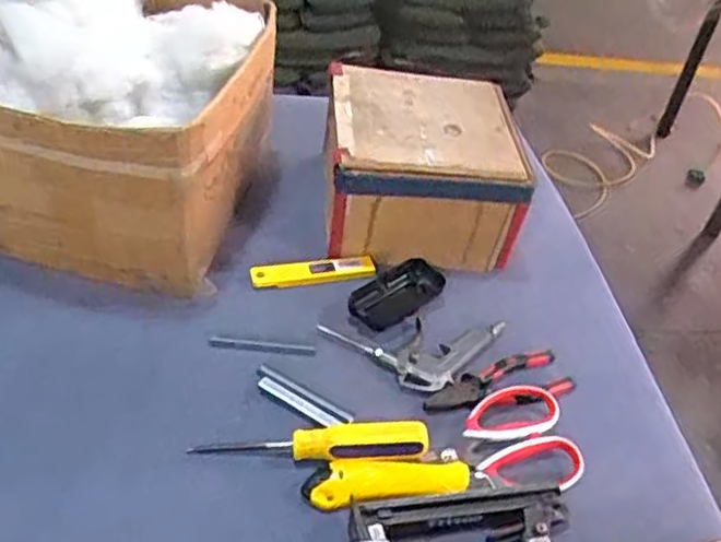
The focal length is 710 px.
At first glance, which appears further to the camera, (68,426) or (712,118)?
(712,118)

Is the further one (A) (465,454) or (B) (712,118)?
(B) (712,118)

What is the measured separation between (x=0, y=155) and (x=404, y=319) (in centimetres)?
41.1

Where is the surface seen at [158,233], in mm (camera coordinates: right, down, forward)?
(-190, -36, 669)

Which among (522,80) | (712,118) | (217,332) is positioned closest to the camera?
(217,332)

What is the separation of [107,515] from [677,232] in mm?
2047

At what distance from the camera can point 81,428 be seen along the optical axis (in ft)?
2.046

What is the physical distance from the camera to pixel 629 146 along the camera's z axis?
2.409 metres

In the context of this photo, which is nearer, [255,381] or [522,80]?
[255,381]

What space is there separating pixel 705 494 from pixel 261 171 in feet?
1.824

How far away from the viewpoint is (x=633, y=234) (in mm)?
2207

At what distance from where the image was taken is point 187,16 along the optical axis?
2.275 ft

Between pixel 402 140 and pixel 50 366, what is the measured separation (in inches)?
16.28

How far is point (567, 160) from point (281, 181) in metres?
1.732

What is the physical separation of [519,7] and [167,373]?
153.3 centimetres

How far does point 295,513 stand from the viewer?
1.861ft

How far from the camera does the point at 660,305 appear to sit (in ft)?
6.485

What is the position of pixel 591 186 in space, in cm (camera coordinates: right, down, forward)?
(75.9, -27.8, 233.3)

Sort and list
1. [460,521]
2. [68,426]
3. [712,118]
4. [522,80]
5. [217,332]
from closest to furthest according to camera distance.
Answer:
[460,521] → [68,426] → [217,332] → [522,80] → [712,118]

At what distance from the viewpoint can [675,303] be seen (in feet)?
6.479

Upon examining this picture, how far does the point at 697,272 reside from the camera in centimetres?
203.6

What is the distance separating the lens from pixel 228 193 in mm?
717

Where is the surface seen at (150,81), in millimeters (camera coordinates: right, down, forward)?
(-196, -177, 662)
